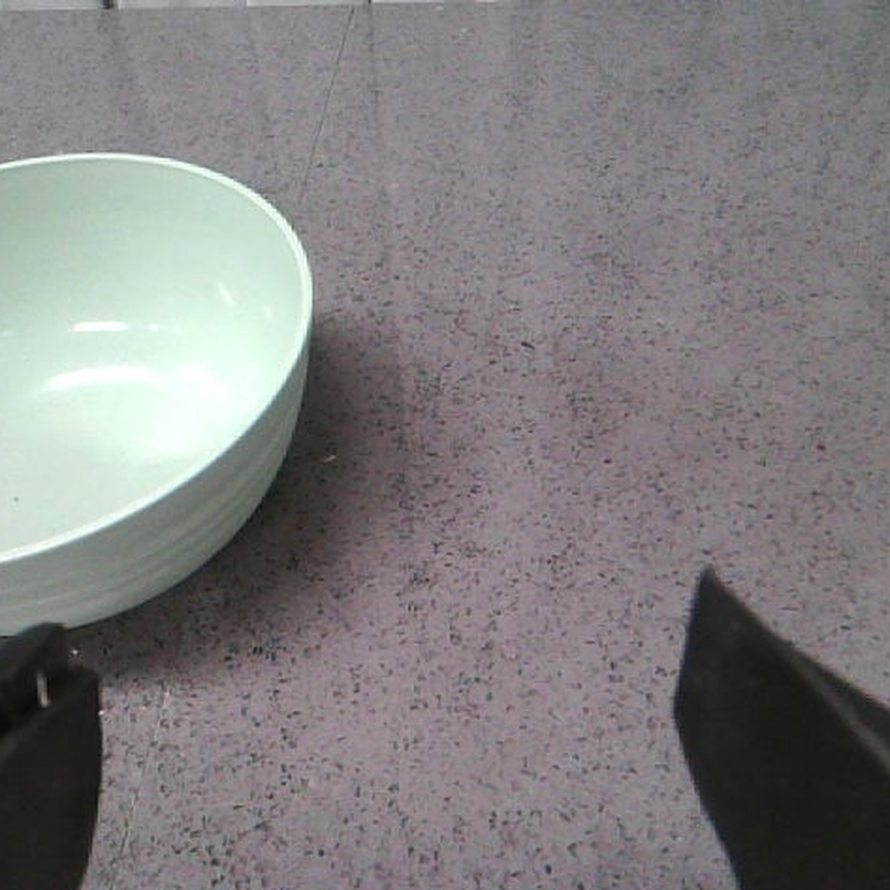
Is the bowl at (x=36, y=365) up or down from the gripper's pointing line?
Down.
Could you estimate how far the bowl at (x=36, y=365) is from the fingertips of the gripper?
Roughly 31.7 cm.
